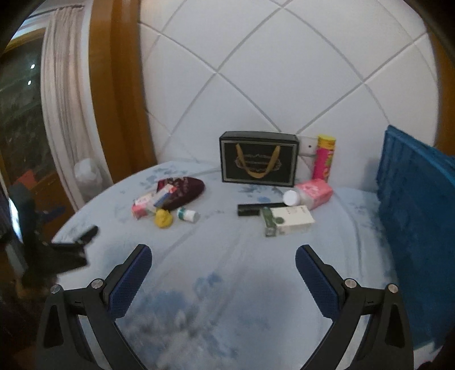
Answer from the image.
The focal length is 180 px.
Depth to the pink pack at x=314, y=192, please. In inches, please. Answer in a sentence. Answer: That's 19.3 inches.
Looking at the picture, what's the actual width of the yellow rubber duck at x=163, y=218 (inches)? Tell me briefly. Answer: Maybe 2.2 inches.
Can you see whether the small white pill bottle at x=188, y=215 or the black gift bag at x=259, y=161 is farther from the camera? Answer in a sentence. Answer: The more distant is the black gift bag.
